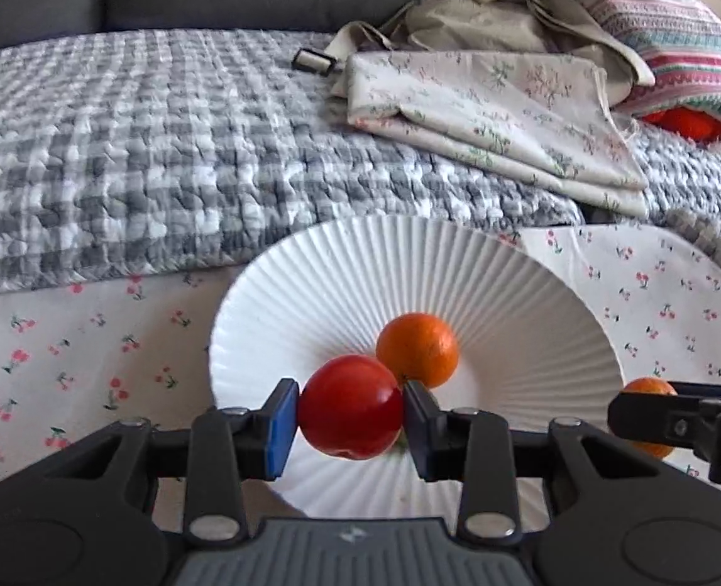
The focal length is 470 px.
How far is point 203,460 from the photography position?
78 millimetres

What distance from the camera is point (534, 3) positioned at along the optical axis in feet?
1.881

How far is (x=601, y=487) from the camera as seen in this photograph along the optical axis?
66mm

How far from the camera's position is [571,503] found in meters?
0.068

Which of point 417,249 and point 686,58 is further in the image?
point 686,58

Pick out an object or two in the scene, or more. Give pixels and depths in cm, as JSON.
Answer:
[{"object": "orange", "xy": [417, 351], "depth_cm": 23.0}, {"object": "grey checked blanket", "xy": [105, 159], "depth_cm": 28.4}, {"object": "white ribbed bowl", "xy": [294, 266], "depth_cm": 26.9}, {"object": "striped pillow", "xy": [665, 21], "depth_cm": 47.9}, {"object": "red tomato", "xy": [351, 406], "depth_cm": 13.7}]

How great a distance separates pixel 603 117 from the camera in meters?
0.455

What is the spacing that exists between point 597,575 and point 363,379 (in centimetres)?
9.9

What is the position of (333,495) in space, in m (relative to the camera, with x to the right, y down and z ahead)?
(-0.011, 0.082, 0.176)

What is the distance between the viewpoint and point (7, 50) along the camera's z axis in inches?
19.18

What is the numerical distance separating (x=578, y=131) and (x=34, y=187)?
50.8 centimetres

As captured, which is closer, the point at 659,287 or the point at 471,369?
the point at 471,369

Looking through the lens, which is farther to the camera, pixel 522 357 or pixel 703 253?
pixel 703 253

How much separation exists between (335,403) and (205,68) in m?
0.459

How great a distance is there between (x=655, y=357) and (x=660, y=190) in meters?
0.245

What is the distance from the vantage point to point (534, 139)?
1.399ft

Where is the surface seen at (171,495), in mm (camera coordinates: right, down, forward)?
(-86, 94, 189)

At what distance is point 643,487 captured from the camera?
2.50 inches
